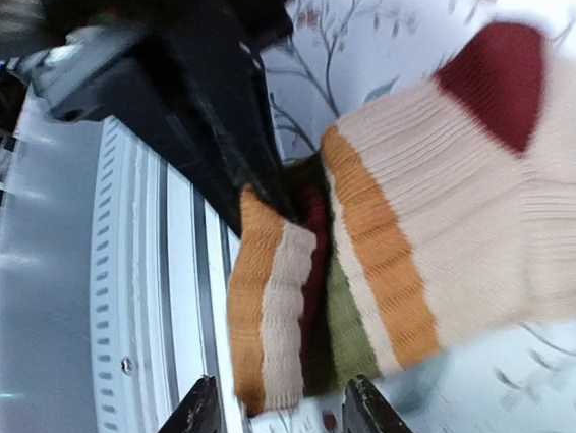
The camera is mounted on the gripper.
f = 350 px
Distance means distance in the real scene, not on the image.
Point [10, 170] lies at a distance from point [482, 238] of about 68.5 centimetres.
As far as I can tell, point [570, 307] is 8.6 centimetres from the camera.
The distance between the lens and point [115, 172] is 24.1 centimetres.
